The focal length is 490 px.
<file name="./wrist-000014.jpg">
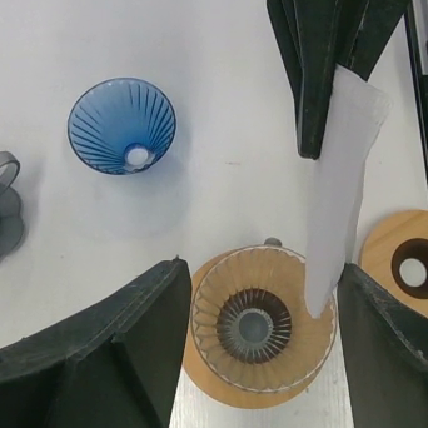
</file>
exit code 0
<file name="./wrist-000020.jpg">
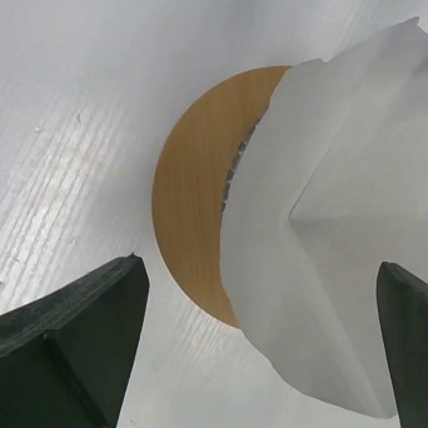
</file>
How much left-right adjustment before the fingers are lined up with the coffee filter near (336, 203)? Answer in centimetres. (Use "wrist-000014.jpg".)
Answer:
2.6 right
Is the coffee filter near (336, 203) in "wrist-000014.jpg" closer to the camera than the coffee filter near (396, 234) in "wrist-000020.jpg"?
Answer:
no
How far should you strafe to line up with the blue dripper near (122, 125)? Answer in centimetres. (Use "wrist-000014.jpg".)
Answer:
15.1 left
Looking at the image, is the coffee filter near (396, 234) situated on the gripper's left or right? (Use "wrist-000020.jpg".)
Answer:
right
